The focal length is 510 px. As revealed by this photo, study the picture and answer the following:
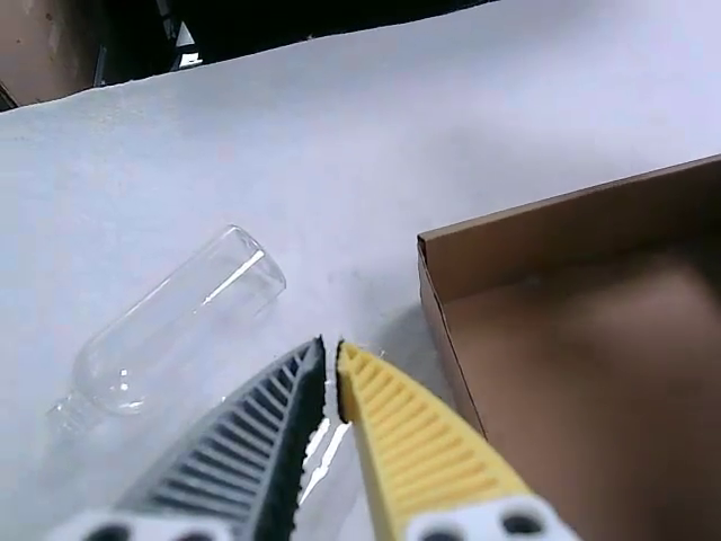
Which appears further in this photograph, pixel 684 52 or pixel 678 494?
pixel 684 52

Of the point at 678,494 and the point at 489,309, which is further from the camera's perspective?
the point at 489,309

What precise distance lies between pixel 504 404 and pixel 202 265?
17.1cm

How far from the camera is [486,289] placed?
249 millimetres

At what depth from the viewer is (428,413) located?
106 millimetres

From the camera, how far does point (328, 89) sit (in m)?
0.368

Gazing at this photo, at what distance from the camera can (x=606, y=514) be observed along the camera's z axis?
19.0 centimetres

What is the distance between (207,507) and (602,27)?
0.431m

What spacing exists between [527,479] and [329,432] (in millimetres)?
81

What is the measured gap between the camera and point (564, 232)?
229mm

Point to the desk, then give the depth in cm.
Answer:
(451,113), 34.1 cm

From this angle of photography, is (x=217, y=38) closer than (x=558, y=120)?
No

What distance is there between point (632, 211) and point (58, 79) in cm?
107.2

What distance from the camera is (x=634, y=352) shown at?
0.226m

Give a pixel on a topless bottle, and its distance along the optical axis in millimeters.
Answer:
[181, 321], 258 millimeters

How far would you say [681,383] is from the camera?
21.6cm

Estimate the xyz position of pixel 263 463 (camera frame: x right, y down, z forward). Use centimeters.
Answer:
(-1.7, 3.4, 9.0)

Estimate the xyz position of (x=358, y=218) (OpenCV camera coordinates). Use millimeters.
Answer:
(-1, -30, 290)

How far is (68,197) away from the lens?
0.322 metres
